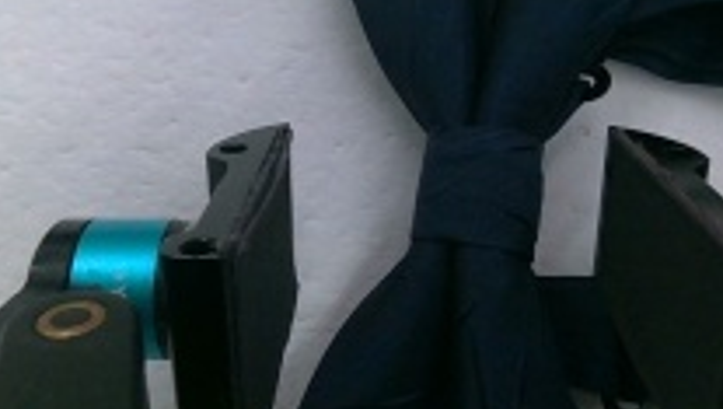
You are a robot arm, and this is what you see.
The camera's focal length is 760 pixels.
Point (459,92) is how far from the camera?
~0.107 m

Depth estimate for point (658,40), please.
~0.117 m

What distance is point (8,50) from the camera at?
~0.127 m

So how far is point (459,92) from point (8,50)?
~0.077 m

